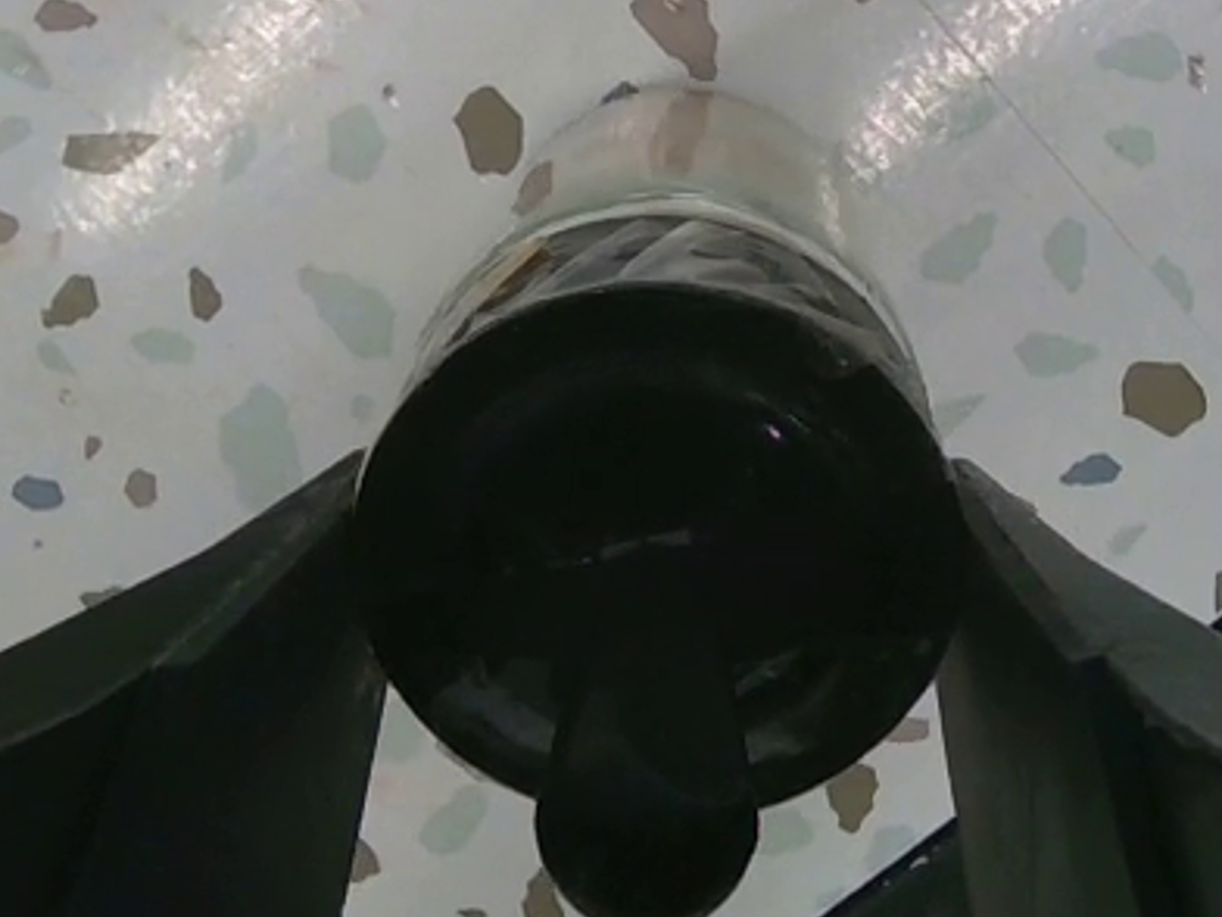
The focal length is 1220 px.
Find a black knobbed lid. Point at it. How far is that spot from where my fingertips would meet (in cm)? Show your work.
Where the fingertips would meet: at (666, 479), depth: about 14.8 cm
Black knobbed lid: at (662, 534), depth: about 12.1 cm
Forward = object depth - fingertip depth = 12.1 - 14.8 = -2.7 cm
Right of the fingertips: about 0.1 cm
Down from the fingertips: about 0.1 cm
Distance = sqrt(forward^2 + right^2 + down^2) = sqrt((-2.7)^2 + 0.1^2 + 0.1^2) = 2.7 cm
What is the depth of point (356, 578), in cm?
12.1
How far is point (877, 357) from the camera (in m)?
0.123
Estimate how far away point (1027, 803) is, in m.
0.096
